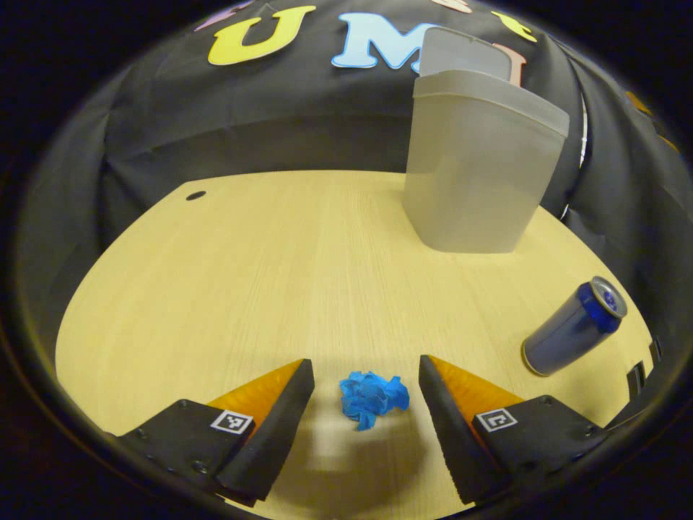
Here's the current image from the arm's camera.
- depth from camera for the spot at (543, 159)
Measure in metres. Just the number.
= 0.212
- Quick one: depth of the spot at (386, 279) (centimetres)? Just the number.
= 28.0
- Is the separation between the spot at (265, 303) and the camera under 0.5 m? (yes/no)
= yes
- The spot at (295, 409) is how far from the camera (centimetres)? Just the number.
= 10.0
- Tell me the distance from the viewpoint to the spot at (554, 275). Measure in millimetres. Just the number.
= 288
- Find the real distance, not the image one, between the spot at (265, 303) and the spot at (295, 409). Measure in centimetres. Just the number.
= 16.3
